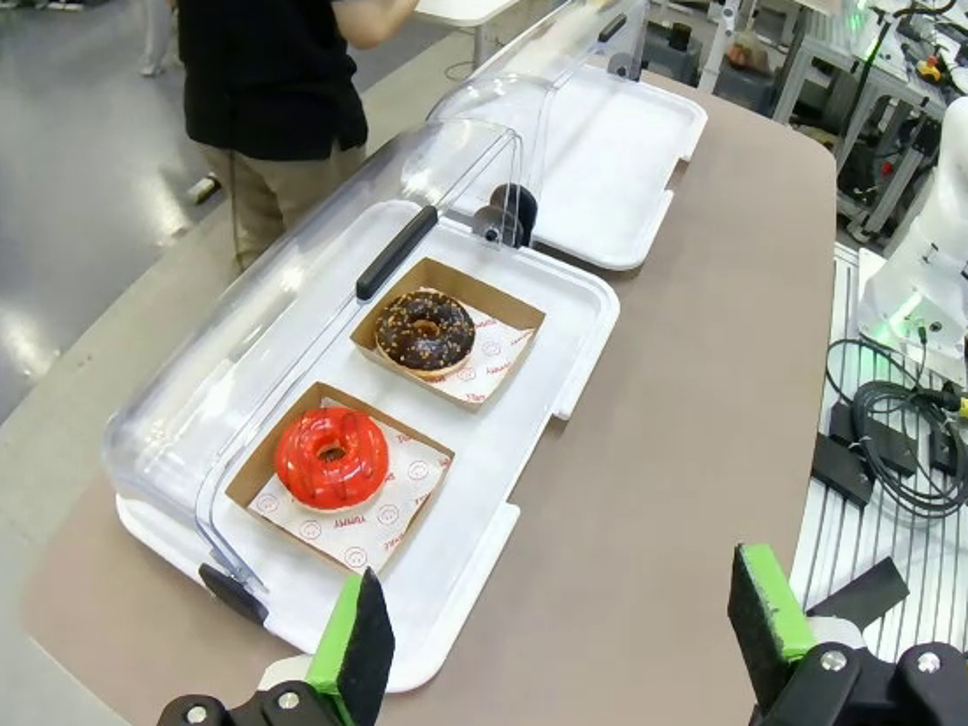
With the gripper opened to 8 in, will the red donut fit between the fingers? Reply YES or NO. Answer: YES
For this image, determine the depth of the red donut. Answer: Approximately 20.0 in.
